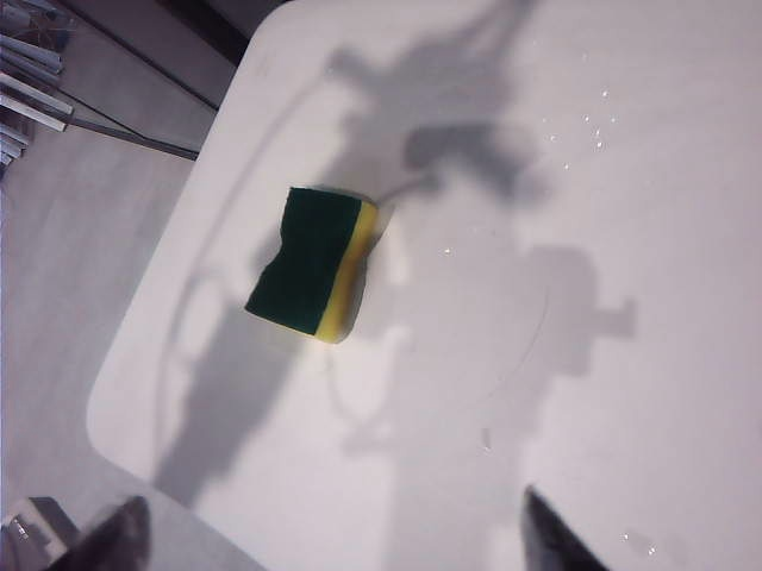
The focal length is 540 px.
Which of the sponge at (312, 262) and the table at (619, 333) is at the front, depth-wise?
The table

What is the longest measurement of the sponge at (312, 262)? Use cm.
Approximately 10.6cm

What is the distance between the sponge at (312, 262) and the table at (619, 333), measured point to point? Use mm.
Approximately 208mm

